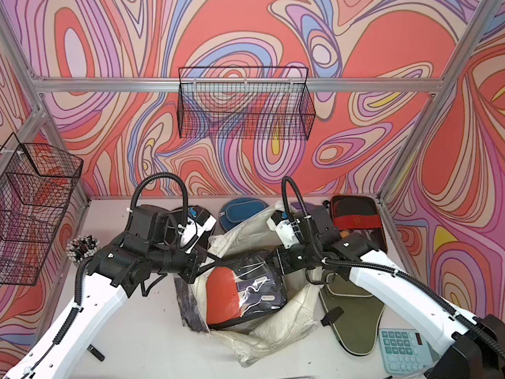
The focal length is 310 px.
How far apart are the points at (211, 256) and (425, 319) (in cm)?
39.4
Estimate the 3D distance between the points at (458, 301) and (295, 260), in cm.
55.8
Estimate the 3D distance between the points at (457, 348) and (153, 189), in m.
1.050
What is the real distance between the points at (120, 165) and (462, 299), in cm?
115.3
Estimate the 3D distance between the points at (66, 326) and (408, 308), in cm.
50.4
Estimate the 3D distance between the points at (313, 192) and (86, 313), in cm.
101.2
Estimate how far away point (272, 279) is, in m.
0.791
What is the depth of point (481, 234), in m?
0.796
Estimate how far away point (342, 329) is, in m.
0.874
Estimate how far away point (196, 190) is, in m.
1.243
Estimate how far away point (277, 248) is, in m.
0.704
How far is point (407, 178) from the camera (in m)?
1.122
